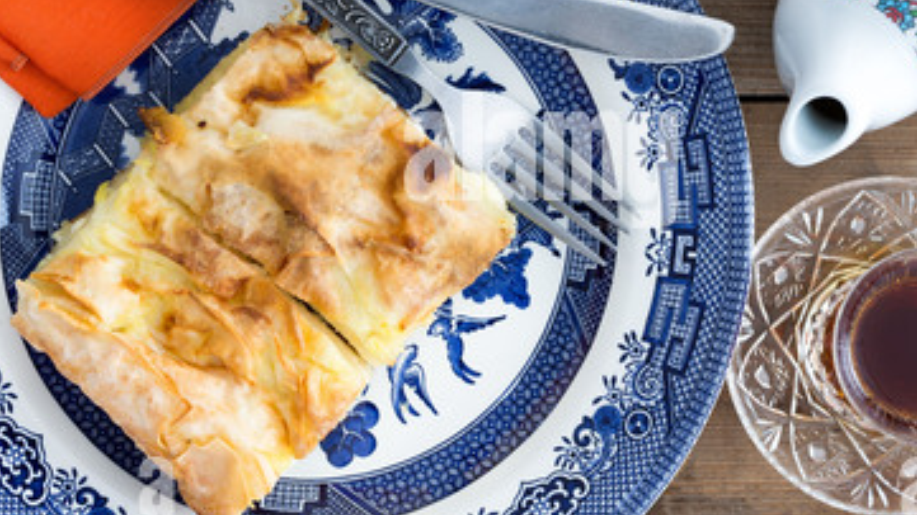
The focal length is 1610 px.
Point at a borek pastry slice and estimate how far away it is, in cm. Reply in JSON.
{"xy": [328, 189], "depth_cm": 47.6}
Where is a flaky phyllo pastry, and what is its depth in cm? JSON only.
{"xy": [257, 267], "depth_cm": 48.3}
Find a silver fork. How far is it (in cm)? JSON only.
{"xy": [496, 115], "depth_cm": 51.0}
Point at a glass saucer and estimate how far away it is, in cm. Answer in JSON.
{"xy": [801, 376], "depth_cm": 51.8}
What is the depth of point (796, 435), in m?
0.52
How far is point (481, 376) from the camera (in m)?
0.52
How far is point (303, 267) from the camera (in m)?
0.48
